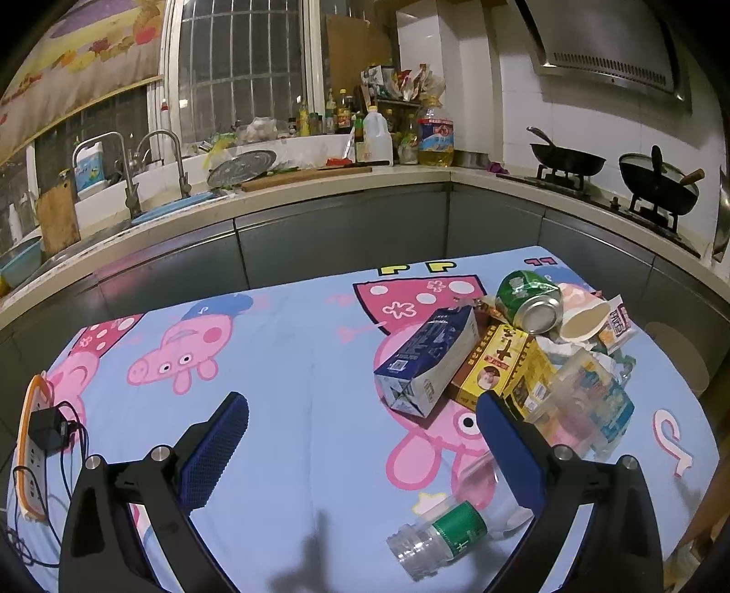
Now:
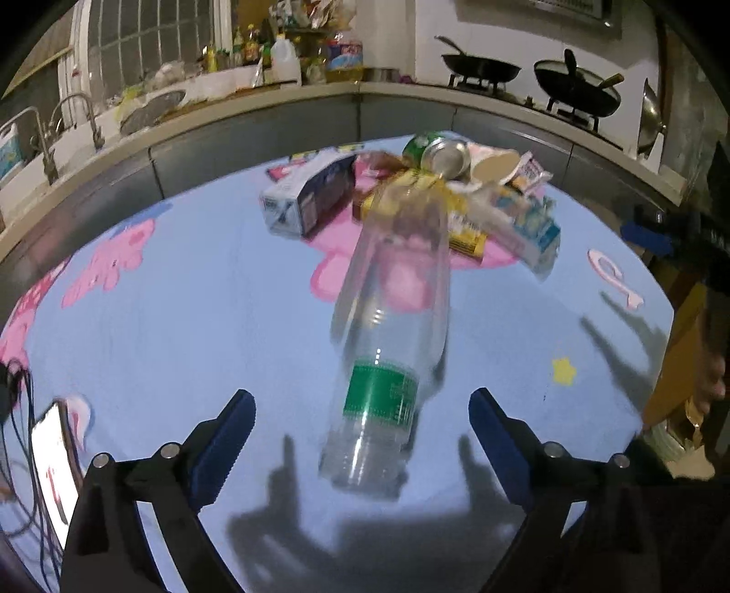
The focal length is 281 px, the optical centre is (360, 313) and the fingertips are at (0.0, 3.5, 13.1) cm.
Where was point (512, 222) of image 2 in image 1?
[592, 410]
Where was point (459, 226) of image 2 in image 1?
[539, 401]
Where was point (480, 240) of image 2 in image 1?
[557, 421]
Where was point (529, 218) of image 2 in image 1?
[607, 401]
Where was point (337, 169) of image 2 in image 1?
[443, 330]
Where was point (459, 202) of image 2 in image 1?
[545, 369]
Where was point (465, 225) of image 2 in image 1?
[545, 399]
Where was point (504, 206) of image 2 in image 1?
[588, 386]
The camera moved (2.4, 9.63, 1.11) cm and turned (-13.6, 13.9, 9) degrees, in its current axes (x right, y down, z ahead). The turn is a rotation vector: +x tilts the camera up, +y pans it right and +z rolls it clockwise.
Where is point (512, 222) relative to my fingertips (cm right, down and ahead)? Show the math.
Match in image 1: (592, 410)
Lens distortion: too large to triangulate
Estimated depth ~ 22.9 cm
Right of the camera ~ 14.5 cm
Down from the camera ~ -8.7 cm
From the fingertips = (right, down, depth) - fingertips = (14.5, -8.7, 22.9) - (0.0, 3.5, 13.1) = (14.5, -12.2, 9.8) cm
Is that point where the fingertips would close? no
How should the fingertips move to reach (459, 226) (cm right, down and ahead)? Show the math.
Match in image 1: (539, 401)
Lens distortion: too large to triangulate
Estimated depth ~ 26.4 cm
Right of the camera ~ 10.0 cm
Down from the camera ~ -8.9 cm
From the fingertips = (right, down, depth) - fingertips = (10.0, -8.9, 26.4) - (0.0, 3.5, 13.1) = (10.0, -12.4, 13.3) cm
Is that point where the fingertips would close? no
